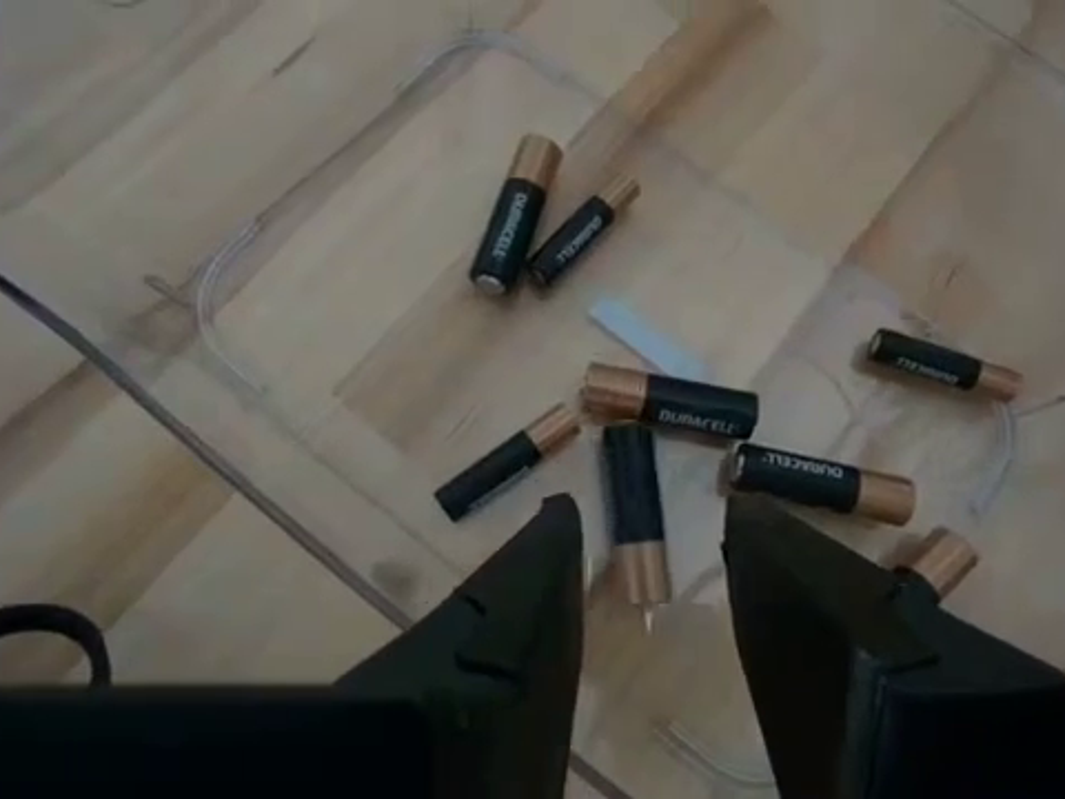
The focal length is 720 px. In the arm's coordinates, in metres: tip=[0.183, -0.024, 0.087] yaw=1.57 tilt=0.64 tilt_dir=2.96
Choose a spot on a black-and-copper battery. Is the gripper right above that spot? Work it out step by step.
Black-and-copper battery: pixel (529, 447)
Spot straight below the gripper: (566, 567)
Error right in the image ≈ -0.012 m
Error up in the image ≈ 0.032 m
Image right, in the arm's axes = (cos(yaw), sin(yaw)) = (cos(1.57), sin(1.57)) = (0.001, 1.000)
Image up, in the arm's axes = (-sin(yaw), cos(yaw)) = (-1.000, 0.001)
Move = error right × image right + error up × image up = -0.012 × (0.001, 1.000) + 0.032 × (-1.000, 0.001) = (-0.032, -0.012) m
Target = tip + move = (0.183, -0.024) + (-0.032, -0.012) = (0.151, -0.036) m
Length of the move = √((-0.032)² + (-0.012)²) = 0.034 m
Lined up (within 0.02 m)? 0.034 ≥ 0.02, so no
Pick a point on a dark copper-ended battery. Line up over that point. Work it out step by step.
Dark copper-ended battery: pixel (626, 396)
Spot straight below the gripper: (566, 567)
Error right in the image ≈ 0.015 m
Error up in the image ≈ 0.046 m
Image right, in the arm's axes = (cos(yaw), sin(yaw)) = (cos(1.57), sin(1.57)) = (0.001, 1.000)
Image up, in the arm's axes = (-sin(yaw), cos(yaw)) = (-1.000, 0.001)
Move = error right × image right + error up × image up = 0.015 × (0.001, 1.000) + 0.046 × (-1.000, 0.001) = (-0.046, 0.015) m
Target = tip + move = (0.183, -0.024) + (-0.046, 0.015) = (0.137, -0.009) m
Length of the move = √((-0.046)² + 0.015²) = 0.048 m
Already lined up (within 0.02 m)? 0.048 ≥ 0.02, so no
